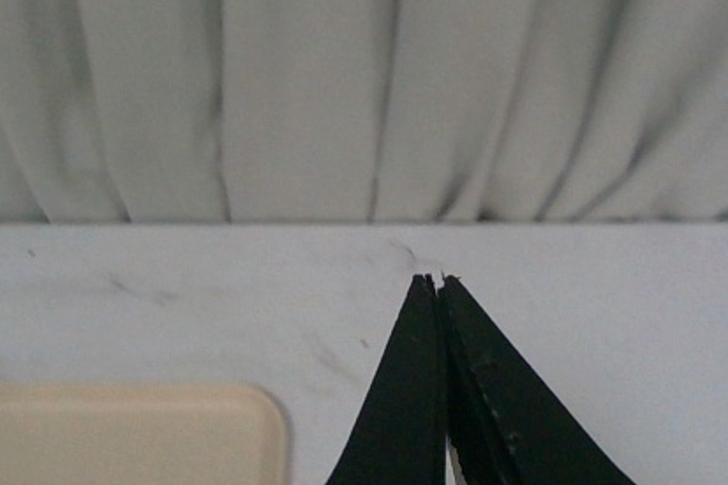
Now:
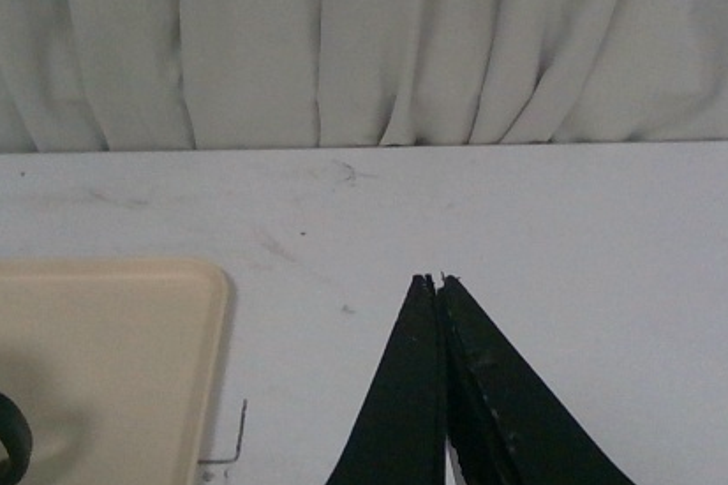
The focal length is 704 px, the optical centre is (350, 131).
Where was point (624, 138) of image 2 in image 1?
[717, 216]
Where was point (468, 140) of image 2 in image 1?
[542, 217]
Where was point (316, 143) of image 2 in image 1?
[368, 218]
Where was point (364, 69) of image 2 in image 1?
[434, 146]
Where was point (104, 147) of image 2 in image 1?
[126, 219]
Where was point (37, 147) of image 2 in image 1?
[48, 217]
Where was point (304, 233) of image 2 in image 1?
[365, 343]
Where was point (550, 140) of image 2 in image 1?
[635, 217]
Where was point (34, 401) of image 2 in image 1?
out of view
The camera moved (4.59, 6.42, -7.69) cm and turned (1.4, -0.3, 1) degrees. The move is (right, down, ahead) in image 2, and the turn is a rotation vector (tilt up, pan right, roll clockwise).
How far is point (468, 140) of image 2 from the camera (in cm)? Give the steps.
Same point in image 1: (542, 217)
Lens distortion: small
Corrected for the turn = (542, 217) rotated by (-1.4, 0.3, -1) degrees = (548, 231)
Parallax in y = 231 - 140 = 91 px
Pixels from centre = 231 - 131 = 100 px
Depth = (focal length * move down - pixels from centre * move ahead) / parallax = (704 * 6.42 - 100 * (-7.69)) / 91 = (4519.68 - (-769)) / 91 = 5288.68 / 91 = 58.1 cm
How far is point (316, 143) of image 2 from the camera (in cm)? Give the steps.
Same point in image 1: (368, 218)
Lens distortion: small
Corrected for the turn = (368, 218) rotated by (-1.4, 0.3, -1) degrees = (373, 235)
Parallax in y = 235 - 143 = 92 px
Pixels from centre = 235 - 131 = 104 px
Depth = (focal length * move down - pixels from centre * move ahead) / parallax = (704 * 6.42 - 104 * (-7.69)) / 92 = (4519.68 - (-799.76)) / 92 = 5319.44 / 92 = 57.8 cm
